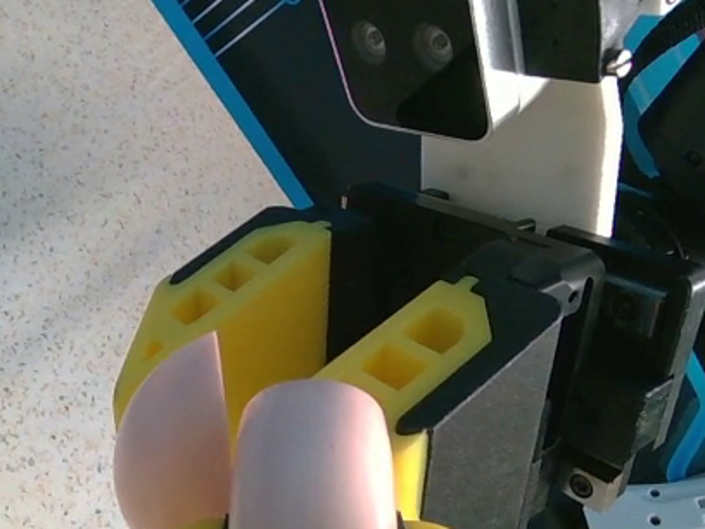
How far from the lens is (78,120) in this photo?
1.391 ft

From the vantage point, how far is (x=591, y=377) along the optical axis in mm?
144

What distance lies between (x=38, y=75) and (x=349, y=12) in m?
0.34

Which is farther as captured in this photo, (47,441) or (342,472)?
(47,441)

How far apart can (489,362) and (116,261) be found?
0.33 metres

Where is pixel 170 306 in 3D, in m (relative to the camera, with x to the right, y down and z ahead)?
(-0.040, 0.009, 0.144)

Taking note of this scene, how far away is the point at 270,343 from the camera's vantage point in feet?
0.49

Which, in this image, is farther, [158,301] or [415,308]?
[158,301]

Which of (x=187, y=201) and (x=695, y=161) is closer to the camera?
(x=695, y=161)

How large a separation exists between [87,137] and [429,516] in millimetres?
385

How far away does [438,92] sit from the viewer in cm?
13.9

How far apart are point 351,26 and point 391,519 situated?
103 millimetres

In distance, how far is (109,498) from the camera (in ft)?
1.00

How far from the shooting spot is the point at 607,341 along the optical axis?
5.69 inches

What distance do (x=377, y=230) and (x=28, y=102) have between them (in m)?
0.31

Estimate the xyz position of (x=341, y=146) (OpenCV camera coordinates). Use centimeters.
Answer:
(-1.2, -11.6, 67.7)

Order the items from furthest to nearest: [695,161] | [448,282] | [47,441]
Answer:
[47,441]
[695,161]
[448,282]

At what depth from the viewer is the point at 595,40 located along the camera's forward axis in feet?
0.41

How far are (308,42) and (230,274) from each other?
21.00 inches

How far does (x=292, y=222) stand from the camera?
16.5 centimetres

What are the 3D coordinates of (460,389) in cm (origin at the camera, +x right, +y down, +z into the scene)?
(1.7, 2.0, 10.6)

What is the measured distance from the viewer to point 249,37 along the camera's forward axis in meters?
0.65

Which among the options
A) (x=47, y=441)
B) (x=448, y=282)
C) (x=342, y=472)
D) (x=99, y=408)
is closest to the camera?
(x=342, y=472)
